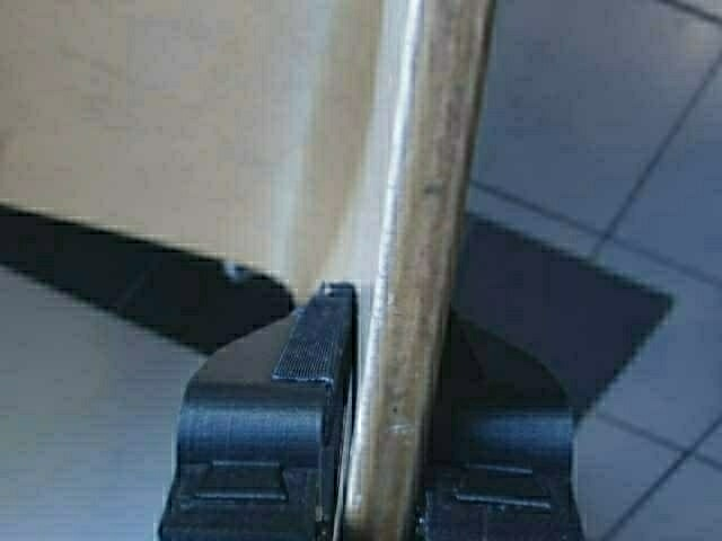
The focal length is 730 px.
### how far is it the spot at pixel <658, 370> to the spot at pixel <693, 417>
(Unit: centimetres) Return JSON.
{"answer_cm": 10.0}

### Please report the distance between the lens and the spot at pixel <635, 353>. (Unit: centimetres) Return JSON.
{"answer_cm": 99.6}

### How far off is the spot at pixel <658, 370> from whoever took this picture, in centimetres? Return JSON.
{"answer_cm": 100.8}

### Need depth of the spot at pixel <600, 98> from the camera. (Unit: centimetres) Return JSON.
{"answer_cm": 80.8}

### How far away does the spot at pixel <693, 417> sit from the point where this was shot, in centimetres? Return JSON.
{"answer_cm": 103.8}

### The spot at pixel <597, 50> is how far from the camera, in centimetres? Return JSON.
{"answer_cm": 77.8}

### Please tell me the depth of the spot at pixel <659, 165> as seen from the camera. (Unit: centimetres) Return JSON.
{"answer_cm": 84.2}

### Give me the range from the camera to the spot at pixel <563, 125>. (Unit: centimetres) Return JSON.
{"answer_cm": 83.4}

